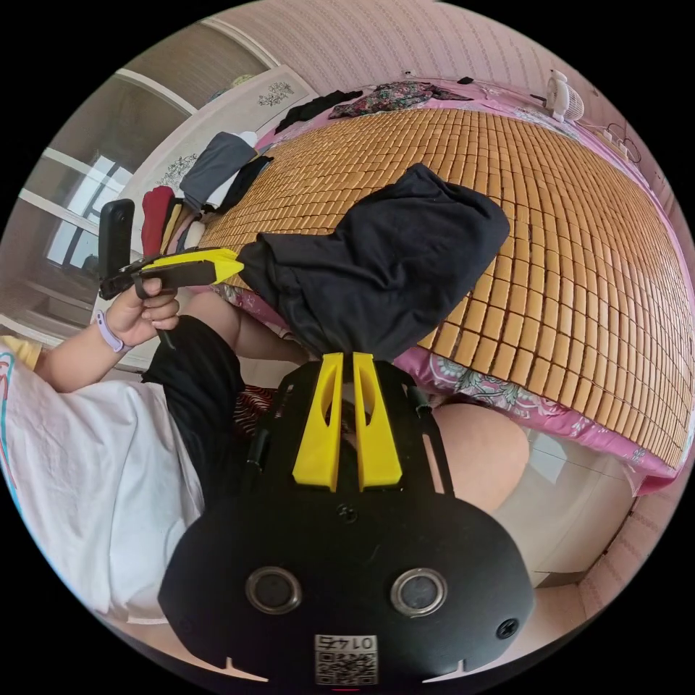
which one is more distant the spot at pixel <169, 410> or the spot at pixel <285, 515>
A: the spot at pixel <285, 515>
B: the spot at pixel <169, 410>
B
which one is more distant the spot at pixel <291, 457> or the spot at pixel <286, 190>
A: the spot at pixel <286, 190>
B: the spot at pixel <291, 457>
A
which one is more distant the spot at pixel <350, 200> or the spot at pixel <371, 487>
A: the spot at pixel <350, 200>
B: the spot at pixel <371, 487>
A
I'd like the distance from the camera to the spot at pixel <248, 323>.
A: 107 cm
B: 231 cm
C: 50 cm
C
